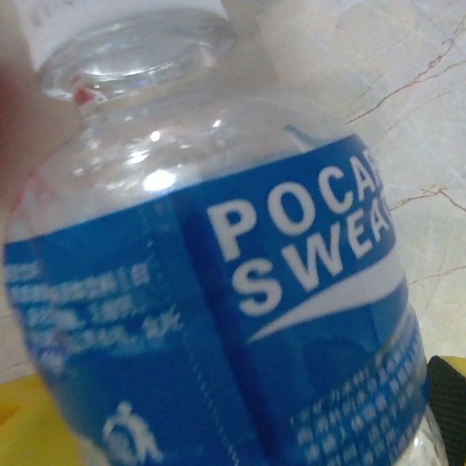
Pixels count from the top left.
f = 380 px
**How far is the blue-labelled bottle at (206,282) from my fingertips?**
Around 5.0 cm to the blue-labelled bottle at (206,282).

